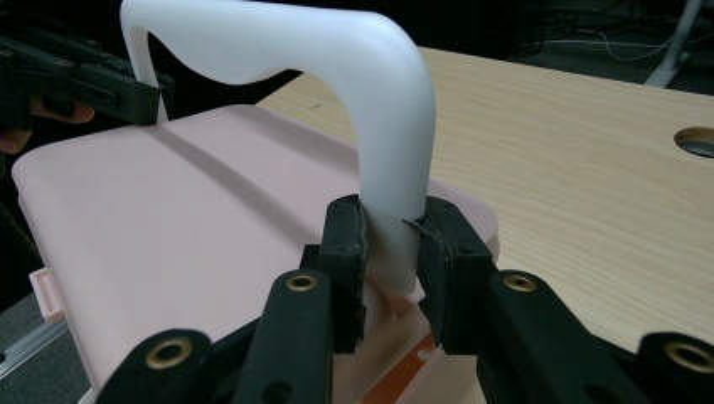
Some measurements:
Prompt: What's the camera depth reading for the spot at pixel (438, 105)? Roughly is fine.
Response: Approximately 49 cm.

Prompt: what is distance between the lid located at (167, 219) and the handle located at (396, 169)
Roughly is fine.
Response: It's about 12 cm.

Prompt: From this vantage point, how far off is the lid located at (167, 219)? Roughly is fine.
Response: Its depth is about 16 cm.

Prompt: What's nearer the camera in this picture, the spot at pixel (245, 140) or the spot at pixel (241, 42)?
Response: Should be the spot at pixel (241, 42).

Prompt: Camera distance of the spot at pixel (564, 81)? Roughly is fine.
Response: Somewhere near 48 cm.

